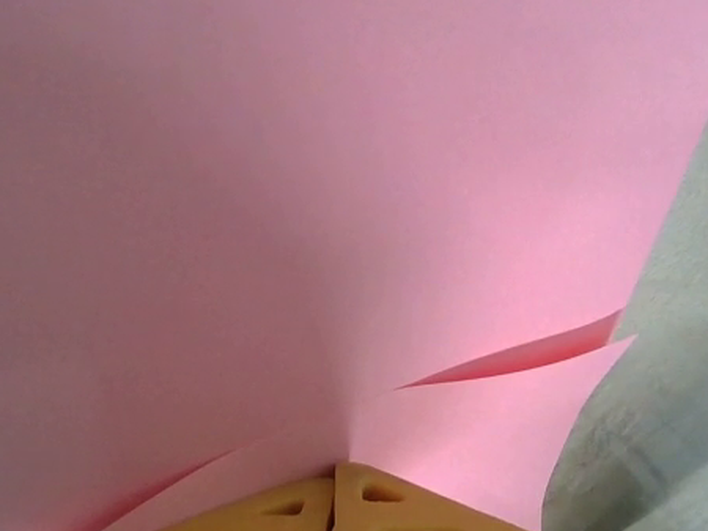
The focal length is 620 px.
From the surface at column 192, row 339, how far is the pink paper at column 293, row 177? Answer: Close to 2.0 cm.
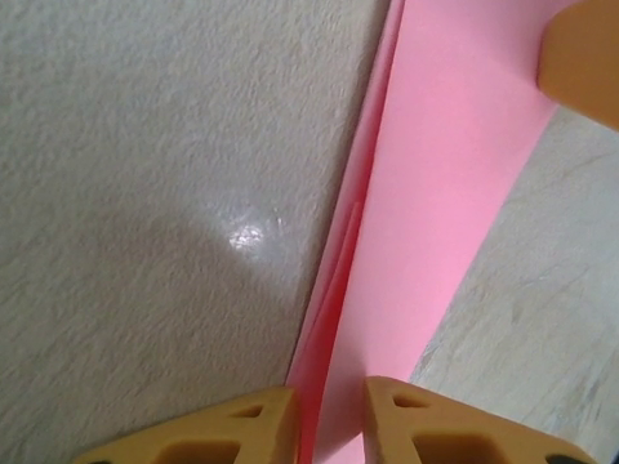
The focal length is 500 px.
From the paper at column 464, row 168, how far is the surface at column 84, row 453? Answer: Close to 8.4 cm.
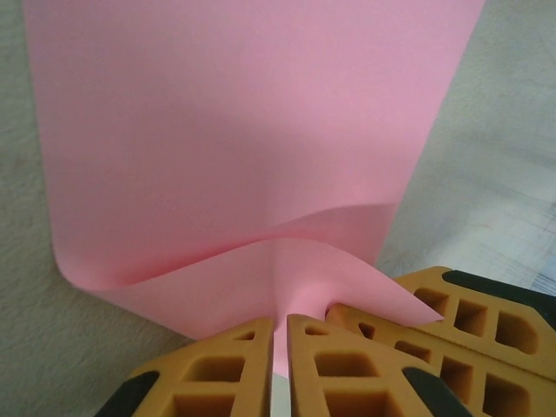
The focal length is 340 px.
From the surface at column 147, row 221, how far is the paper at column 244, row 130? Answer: Close to 2.6 cm.
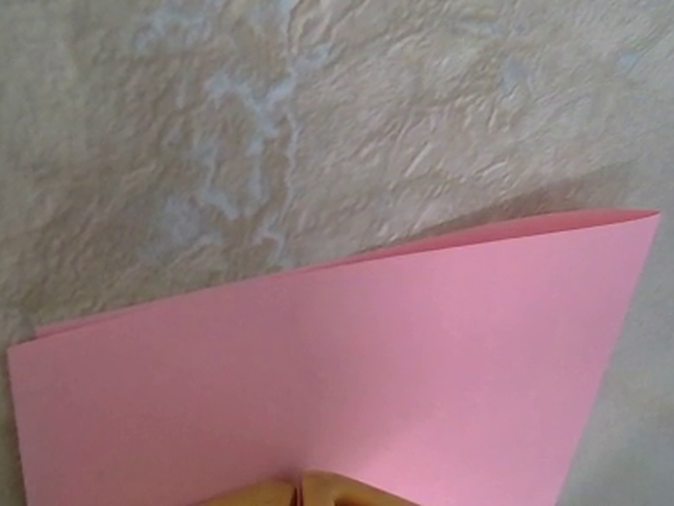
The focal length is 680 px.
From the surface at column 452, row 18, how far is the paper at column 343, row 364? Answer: Close to 4.4 cm.
